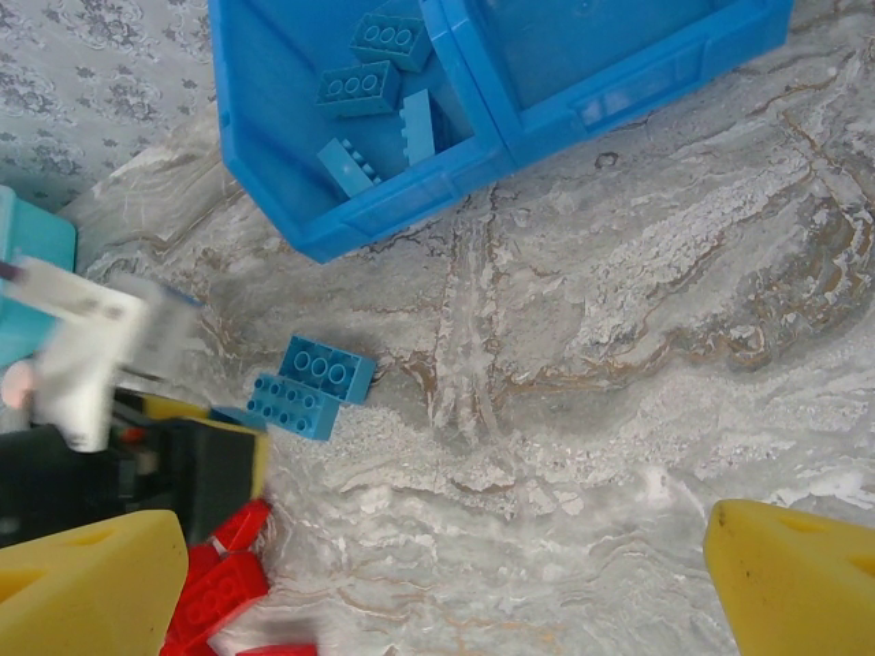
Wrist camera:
How wide is the blue lego at [362, 89] from the gripper's point of view?
a: 0.7 inches b: 1.6 inches
Answer:
b: 1.6 inches
Hey, how wide's the light blue plastic brick at [342, 375]?
a: 1.1 inches b: 1.9 inches
Answer:
a: 1.1 inches
Tell me the distance from the viewpoint to the blue bin at [34, 233].
a: 20.4 inches b: 37.6 inches
Answer:
a: 20.4 inches
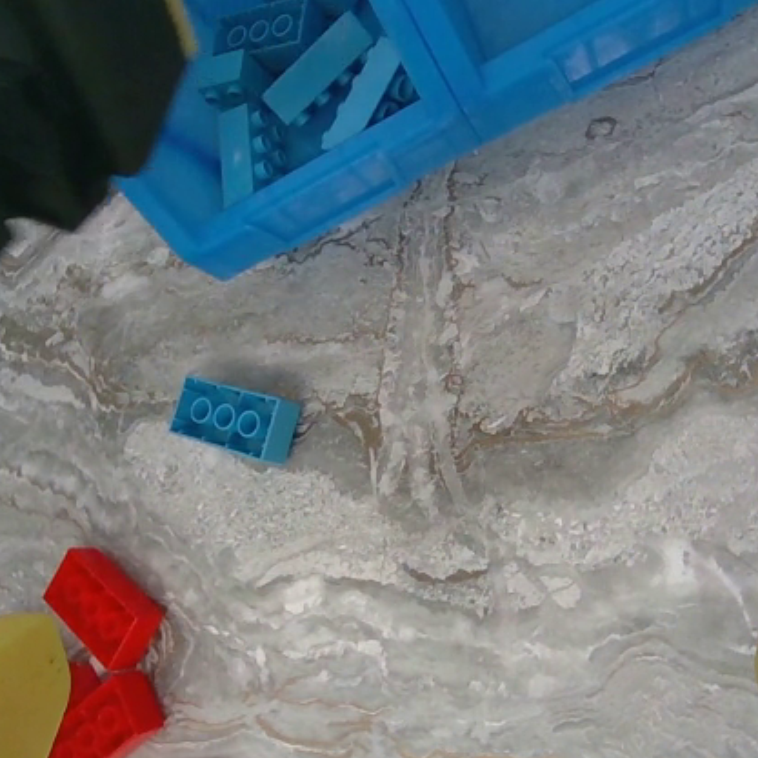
How wide is the studs-up red lego at [93, 597] from the gripper's point of view?
a: 0.8 inches b: 1.5 inches
Answer:
b: 1.5 inches
Tell me the distance from the viewpoint to the studs-up red lego at [93, 597].
a: 25.9 inches b: 46.3 inches c: 14.5 inches
Answer:
c: 14.5 inches
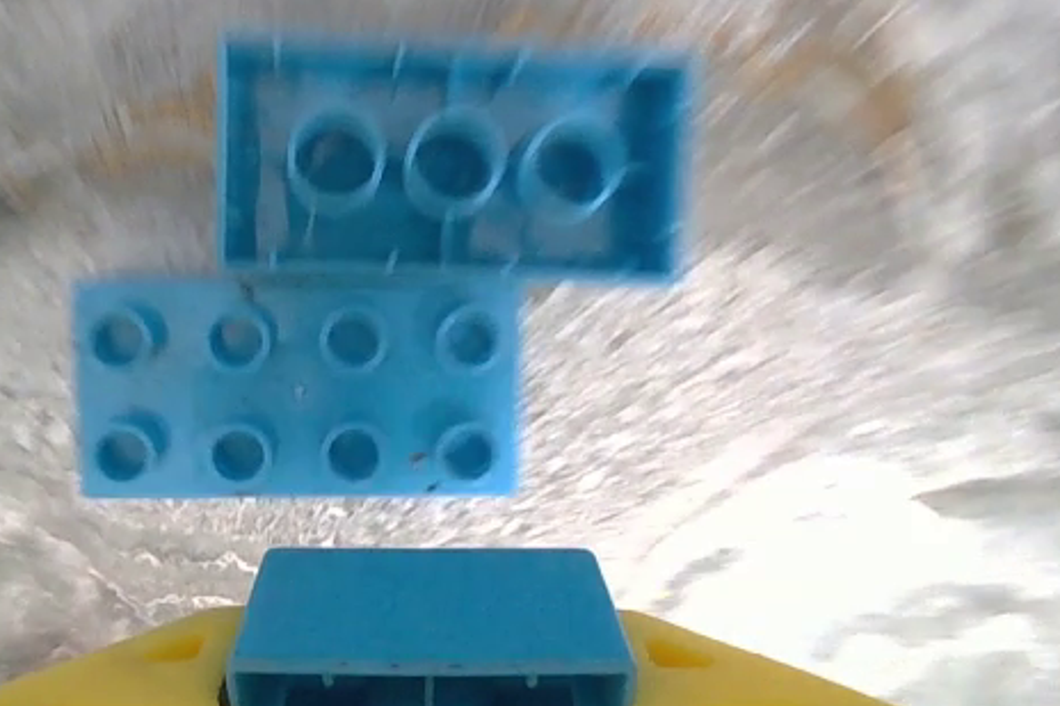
How wide is the light blue lego at [220, 387] from the gripper's point of view?
a: 0.7 inches b: 0.4 inches c: 1.2 inches d: 2.0 inches
Answer:
c: 1.2 inches
Tell me the distance from the viewpoint to the blue brick at [428, 700].
a: 2.1 inches b: 2.9 inches
Answer:
b: 2.9 inches
